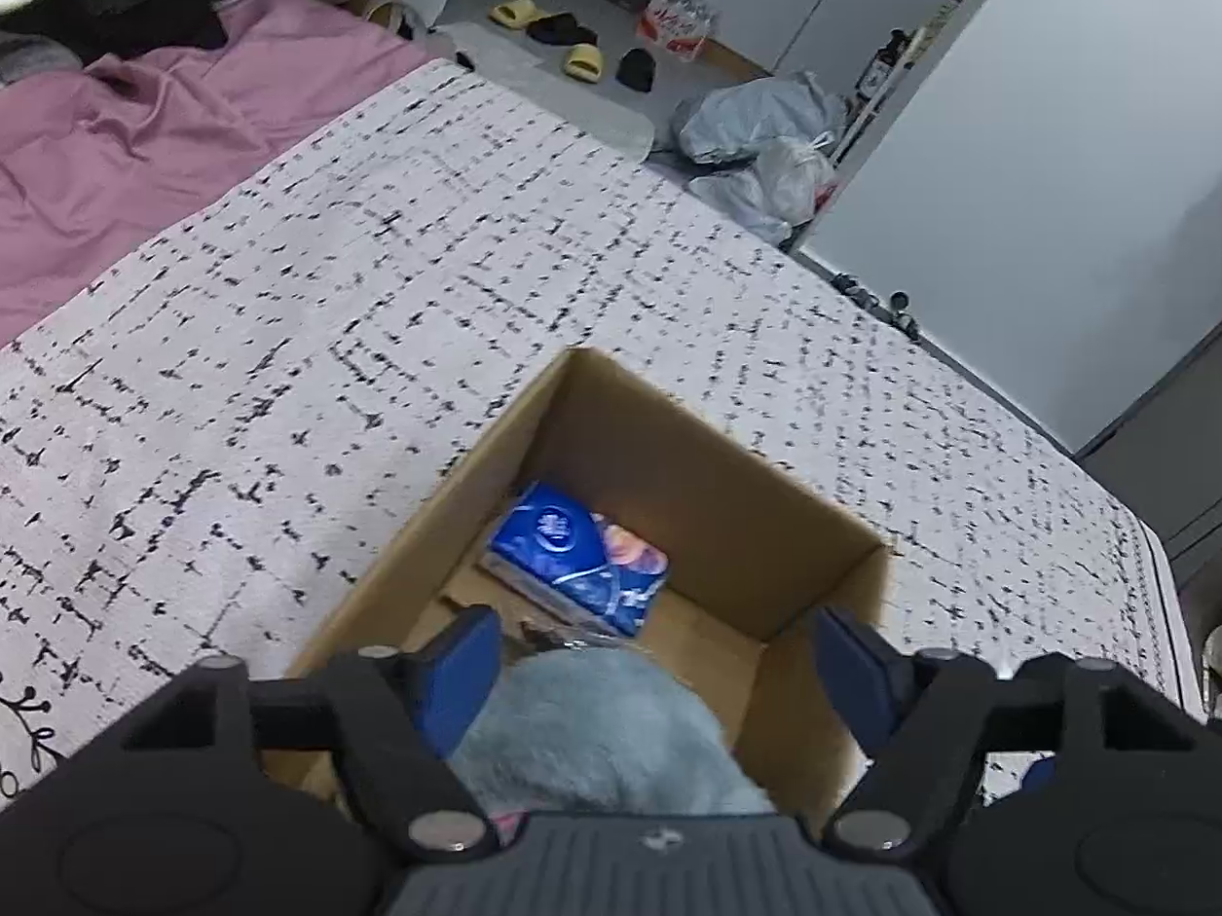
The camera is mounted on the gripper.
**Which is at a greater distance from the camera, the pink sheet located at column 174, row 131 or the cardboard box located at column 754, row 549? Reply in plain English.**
Farther: the pink sheet

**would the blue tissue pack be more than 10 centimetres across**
no

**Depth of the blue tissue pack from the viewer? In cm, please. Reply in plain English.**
About 29.4 centimetres.

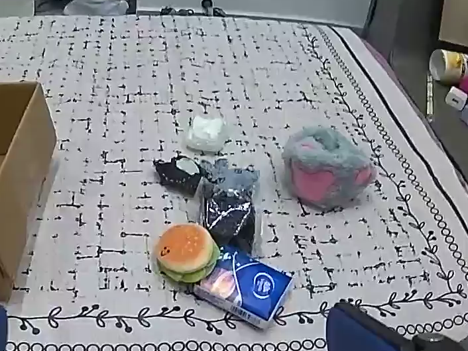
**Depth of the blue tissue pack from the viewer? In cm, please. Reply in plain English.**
About 41.4 centimetres.

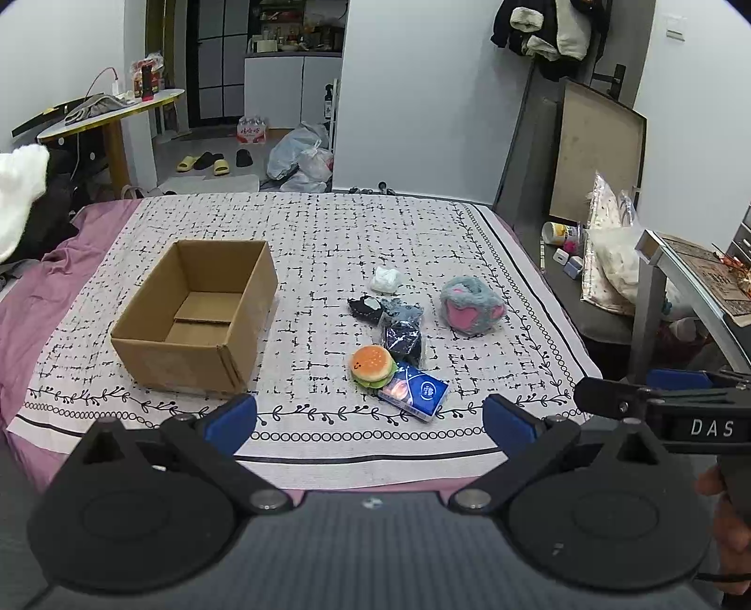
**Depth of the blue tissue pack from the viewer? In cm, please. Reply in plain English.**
About 40.7 centimetres.

